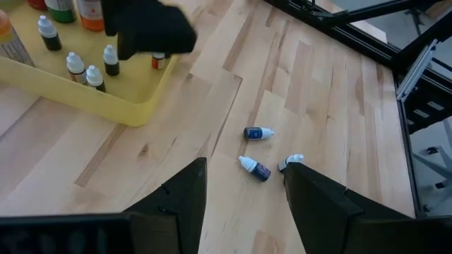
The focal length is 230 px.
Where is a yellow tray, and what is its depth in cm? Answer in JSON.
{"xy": [124, 105], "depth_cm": 25.5}
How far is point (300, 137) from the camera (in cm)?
38.9
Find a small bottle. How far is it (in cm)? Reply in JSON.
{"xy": [255, 168], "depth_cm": 31.5}
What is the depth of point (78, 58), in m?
0.28
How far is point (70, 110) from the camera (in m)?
0.29
